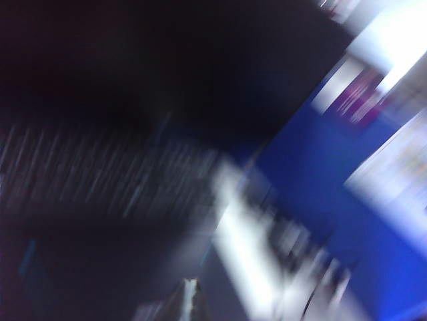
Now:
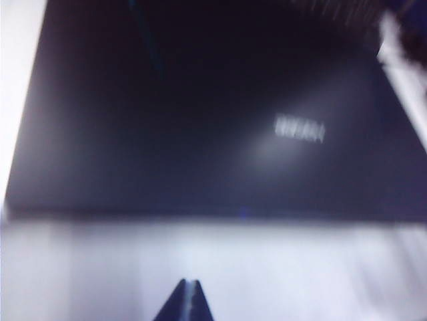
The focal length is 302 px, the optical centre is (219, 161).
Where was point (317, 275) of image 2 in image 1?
out of view
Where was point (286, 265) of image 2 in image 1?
out of view
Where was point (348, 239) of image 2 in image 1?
out of view
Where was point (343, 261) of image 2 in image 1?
out of view
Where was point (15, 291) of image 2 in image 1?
out of view
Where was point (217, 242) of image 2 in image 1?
out of view
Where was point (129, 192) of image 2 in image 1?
out of view
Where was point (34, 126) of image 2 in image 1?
out of view
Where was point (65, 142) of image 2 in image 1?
out of view
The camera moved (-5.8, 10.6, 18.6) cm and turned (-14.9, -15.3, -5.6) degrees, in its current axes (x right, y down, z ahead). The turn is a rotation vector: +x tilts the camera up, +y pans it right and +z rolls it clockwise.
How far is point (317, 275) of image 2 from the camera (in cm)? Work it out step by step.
Same point in image 1: out of view, so can't triangulate
Estimated depth ≈ 19.8 cm
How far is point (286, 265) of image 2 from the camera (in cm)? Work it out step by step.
Same point in image 1: out of view, so can't triangulate
Estimated depth ≈ 19.2 cm
